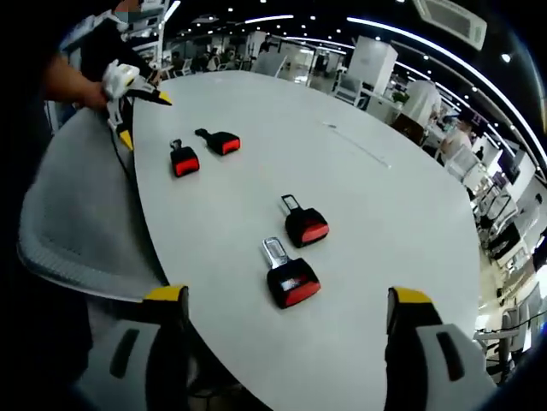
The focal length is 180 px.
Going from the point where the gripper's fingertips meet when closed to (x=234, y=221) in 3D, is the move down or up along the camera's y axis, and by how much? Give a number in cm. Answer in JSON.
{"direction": "up", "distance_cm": 4.5}

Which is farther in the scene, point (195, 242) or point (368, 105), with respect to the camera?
point (368, 105)

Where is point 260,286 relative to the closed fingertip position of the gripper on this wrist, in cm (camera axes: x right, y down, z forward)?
(-2.6, 2.8, 7.4)

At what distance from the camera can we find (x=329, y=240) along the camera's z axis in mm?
260

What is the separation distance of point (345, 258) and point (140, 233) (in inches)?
12.39

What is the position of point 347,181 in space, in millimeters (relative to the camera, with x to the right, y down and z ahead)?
(146, -62, 367)

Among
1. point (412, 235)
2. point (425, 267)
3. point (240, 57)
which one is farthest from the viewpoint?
point (240, 57)

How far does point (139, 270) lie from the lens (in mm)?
179

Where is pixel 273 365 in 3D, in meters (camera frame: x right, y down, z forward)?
(-0.007, 0.164, 0.139)

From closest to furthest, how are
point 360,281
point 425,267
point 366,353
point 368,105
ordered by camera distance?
point 366,353
point 360,281
point 425,267
point 368,105

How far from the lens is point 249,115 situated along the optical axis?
0.532m

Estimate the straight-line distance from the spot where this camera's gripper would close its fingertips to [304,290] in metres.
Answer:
0.068

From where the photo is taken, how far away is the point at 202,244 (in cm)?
22.1

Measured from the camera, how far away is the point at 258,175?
1.075 feet

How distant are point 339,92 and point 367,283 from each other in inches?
127.63

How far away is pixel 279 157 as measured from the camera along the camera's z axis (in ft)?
1.250

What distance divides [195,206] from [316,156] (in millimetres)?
293

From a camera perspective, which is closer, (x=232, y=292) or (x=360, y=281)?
(x=232, y=292)

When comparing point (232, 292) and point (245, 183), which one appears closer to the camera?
point (232, 292)

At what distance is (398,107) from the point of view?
2.046 m

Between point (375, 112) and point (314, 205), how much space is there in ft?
11.443

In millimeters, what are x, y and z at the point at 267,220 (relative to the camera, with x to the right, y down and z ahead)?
(-18, 15, 265)

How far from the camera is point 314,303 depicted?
0.638 ft

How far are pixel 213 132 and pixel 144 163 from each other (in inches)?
7.71

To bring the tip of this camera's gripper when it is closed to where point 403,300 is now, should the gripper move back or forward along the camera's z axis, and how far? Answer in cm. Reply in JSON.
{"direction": "back", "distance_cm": 5.2}

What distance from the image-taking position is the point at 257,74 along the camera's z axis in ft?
4.256

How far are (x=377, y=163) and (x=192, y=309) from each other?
1.792 feet
